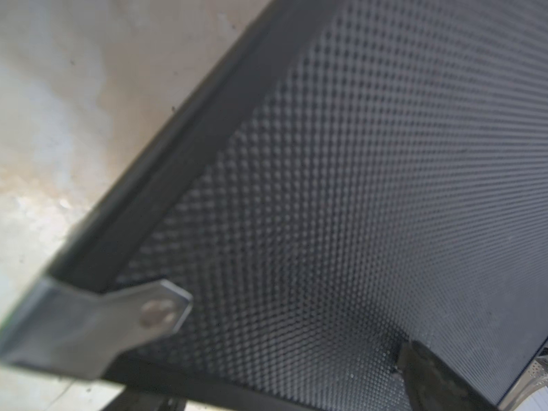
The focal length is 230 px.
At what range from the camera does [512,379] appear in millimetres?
152

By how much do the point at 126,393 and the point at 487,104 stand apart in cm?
12.4

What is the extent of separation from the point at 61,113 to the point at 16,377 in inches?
3.63

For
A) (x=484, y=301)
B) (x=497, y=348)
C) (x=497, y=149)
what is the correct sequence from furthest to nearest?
(x=497, y=348) > (x=484, y=301) > (x=497, y=149)

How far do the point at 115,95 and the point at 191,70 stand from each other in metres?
0.025

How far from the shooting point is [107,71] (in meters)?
0.074

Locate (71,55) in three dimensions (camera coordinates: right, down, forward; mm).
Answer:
(-57, -40, 70)

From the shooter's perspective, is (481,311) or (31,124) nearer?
(31,124)

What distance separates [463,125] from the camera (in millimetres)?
59

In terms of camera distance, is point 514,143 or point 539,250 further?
point 539,250

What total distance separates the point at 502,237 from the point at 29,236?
0.171m

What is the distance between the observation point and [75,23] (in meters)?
0.069

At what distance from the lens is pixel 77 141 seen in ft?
0.250

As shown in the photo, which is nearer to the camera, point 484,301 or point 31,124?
point 31,124

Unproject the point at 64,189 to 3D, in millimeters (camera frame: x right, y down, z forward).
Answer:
(-67, -5, 78)

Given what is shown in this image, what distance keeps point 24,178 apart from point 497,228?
0.162 metres

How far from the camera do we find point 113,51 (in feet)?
0.240

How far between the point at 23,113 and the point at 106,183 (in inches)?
1.00

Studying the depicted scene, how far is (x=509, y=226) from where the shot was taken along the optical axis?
0.087 m

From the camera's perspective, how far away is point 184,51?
0.261ft

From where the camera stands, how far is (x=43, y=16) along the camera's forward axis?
66mm

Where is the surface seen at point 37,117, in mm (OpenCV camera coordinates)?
(-68, -24, 71)

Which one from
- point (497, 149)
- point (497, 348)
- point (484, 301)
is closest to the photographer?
point (497, 149)
